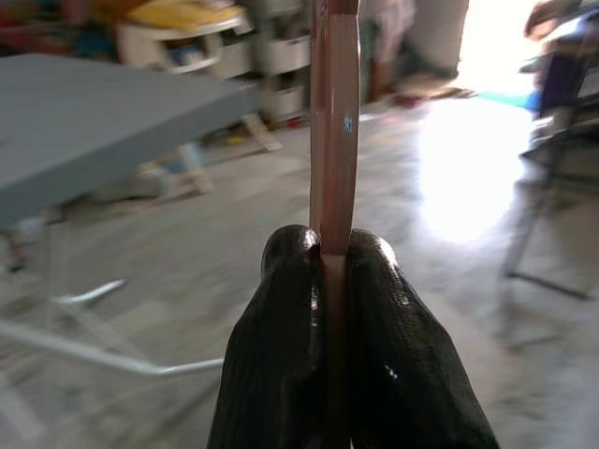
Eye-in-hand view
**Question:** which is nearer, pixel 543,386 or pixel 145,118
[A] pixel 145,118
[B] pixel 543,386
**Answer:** [A]

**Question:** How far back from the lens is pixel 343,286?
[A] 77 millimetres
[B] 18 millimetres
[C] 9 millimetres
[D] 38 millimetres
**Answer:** [A]

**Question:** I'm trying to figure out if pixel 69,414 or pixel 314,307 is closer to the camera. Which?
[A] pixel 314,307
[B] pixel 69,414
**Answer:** [A]

